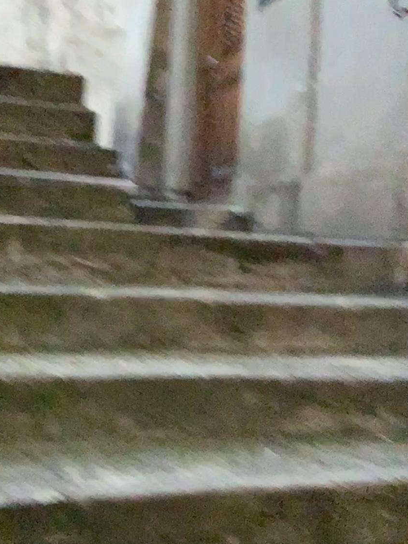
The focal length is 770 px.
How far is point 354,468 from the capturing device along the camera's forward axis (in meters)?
1.68

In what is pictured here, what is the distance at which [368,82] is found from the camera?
308cm

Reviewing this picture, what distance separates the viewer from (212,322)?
200cm

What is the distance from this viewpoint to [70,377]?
5.51 feet

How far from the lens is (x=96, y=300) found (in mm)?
1910

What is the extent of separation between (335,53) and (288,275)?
1.40 meters

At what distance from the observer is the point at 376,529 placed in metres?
1.50

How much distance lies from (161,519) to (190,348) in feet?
1.85

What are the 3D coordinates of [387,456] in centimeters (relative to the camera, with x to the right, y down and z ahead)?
(42, 42, 179)

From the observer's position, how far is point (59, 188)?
2440 millimetres

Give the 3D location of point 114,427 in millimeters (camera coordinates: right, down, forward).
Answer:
(-195, 339, 1671)

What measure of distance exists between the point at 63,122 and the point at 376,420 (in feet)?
5.68

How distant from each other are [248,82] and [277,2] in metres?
0.40

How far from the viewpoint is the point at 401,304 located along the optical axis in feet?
7.49

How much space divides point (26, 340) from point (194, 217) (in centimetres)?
90

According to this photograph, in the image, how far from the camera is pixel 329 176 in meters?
3.24

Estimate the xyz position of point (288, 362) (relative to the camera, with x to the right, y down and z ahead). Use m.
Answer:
(0.21, 0.22, 1.94)

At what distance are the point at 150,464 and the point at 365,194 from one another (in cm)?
170
